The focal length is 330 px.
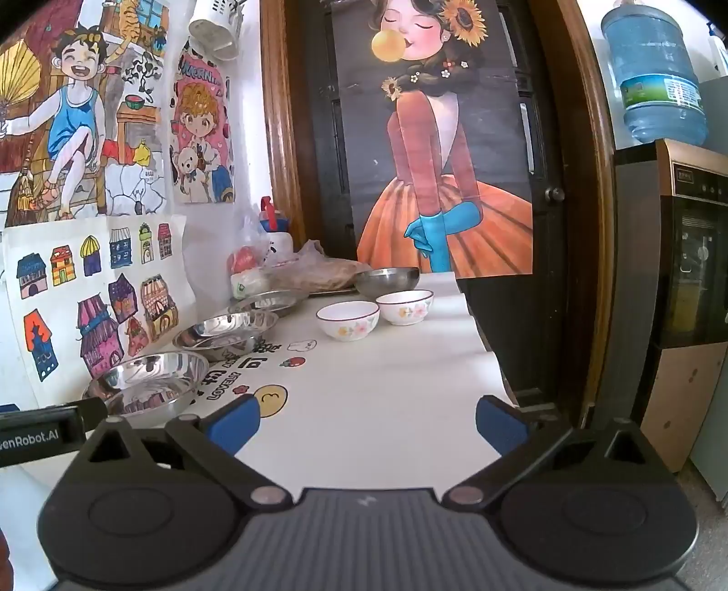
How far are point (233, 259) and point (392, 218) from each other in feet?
1.79

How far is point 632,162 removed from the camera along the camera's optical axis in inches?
23.78

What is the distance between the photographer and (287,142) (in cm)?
79.7

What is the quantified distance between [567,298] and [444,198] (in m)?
0.57

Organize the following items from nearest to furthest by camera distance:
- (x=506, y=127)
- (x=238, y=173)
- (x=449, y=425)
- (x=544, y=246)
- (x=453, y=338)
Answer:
(x=449, y=425), (x=453, y=338), (x=238, y=173), (x=506, y=127), (x=544, y=246)

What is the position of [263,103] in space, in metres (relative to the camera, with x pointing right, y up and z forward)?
(-0.290, 0.591, 0.769)

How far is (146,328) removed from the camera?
454 mm

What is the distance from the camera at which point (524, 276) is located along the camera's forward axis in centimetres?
108.2

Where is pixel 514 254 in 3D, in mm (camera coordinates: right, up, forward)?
(499, 210, 1061)

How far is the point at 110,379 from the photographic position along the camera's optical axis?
0.31m

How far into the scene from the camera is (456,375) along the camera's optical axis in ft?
1.09

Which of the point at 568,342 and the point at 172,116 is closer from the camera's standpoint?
the point at 172,116

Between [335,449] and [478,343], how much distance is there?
23.6 cm

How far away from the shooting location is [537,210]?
3.293 feet

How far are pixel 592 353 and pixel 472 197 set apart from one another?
0.63 metres

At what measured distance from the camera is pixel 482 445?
0.742 ft

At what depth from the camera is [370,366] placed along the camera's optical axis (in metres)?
0.38

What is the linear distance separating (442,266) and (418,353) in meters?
0.76

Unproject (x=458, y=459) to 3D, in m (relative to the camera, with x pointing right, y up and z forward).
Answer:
(0.064, -0.100, 0.215)

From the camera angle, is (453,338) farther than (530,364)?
No

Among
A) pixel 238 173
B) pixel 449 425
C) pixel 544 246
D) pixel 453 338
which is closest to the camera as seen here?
pixel 449 425

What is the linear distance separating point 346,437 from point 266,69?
0.96 meters

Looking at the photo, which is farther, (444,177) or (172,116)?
(444,177)
